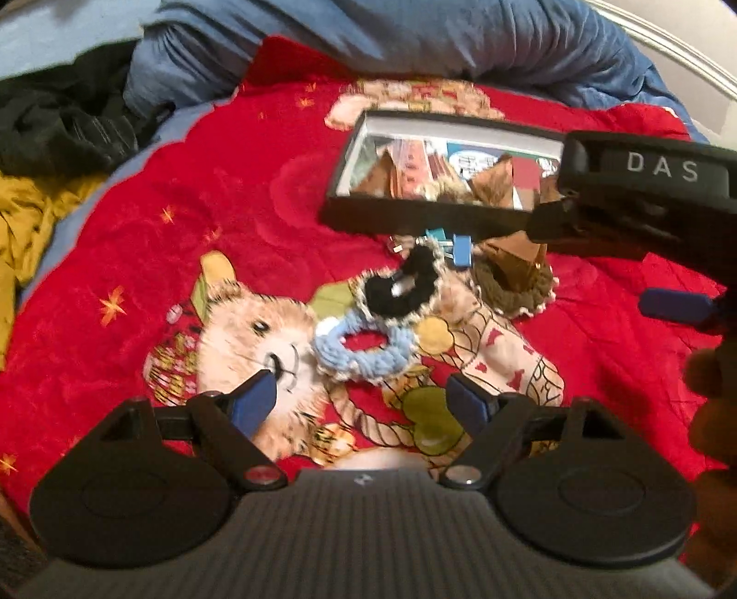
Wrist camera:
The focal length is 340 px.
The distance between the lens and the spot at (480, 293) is 245 mm.
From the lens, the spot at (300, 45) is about 506 mm away.
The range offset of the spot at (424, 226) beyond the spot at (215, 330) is 60 mm.
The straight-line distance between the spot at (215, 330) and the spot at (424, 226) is 185 mm.
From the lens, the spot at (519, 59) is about 562 mm away.
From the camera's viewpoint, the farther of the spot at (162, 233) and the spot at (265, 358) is the spot at (162, 233).
